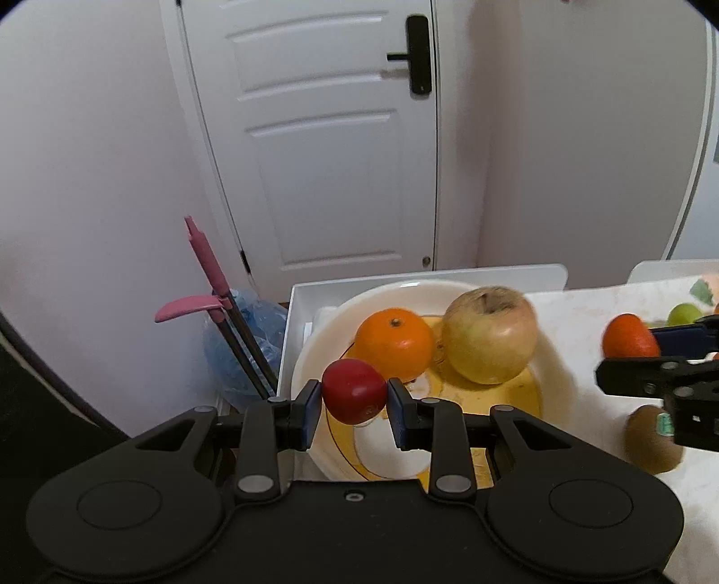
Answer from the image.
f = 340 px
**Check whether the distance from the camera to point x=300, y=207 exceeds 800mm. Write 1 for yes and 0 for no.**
1

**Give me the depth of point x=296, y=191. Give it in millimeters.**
1118mm

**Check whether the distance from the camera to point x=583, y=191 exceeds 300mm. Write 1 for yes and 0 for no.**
1

